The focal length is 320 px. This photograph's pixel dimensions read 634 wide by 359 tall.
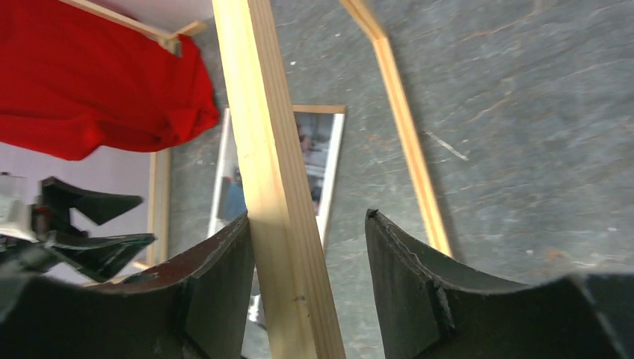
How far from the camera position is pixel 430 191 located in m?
0.41

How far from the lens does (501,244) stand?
0.36 m

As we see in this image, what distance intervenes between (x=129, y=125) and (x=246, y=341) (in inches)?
19.93

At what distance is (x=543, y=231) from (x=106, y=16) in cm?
90.4

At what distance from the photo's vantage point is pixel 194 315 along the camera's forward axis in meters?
0.07

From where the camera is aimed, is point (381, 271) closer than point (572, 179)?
Yes

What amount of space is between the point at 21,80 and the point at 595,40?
0.85 m

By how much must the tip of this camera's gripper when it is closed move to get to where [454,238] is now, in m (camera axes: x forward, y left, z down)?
(0.246, -0.173, 0.055)

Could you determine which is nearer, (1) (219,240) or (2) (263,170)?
(1) (219,240)

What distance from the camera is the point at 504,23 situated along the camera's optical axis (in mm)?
372

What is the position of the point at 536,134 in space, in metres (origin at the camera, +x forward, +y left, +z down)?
(0.349, -0.241, -0.050)

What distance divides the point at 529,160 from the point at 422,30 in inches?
8.57

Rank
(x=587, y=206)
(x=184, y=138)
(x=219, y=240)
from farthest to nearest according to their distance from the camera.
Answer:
(x=184, y=138)
(x=587, y=206)
(x=219, y=240)

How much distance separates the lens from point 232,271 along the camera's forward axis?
9.9 centimetres

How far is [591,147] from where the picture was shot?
0.32 m

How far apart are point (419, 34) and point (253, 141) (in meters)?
0.39

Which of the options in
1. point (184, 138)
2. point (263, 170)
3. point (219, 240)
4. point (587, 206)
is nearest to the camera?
point (219, 240)

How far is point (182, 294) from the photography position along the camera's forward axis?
6.3 centimetres

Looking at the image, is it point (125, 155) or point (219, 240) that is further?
point (125, 155)

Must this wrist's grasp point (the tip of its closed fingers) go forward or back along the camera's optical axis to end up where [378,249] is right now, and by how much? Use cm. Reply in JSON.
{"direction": "back", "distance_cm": 3.3}

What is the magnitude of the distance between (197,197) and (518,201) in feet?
2.05

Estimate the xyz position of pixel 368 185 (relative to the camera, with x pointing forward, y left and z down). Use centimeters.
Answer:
(47.2, -7.7, 0.8)

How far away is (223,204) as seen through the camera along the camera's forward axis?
0.67m

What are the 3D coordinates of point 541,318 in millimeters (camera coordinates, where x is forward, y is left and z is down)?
(38, -27, 17)

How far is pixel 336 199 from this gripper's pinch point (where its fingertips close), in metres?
0.36

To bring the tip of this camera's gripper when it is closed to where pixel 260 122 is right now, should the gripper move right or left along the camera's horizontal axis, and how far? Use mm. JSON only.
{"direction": "left", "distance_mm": 21}

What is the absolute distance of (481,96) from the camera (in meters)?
0.38
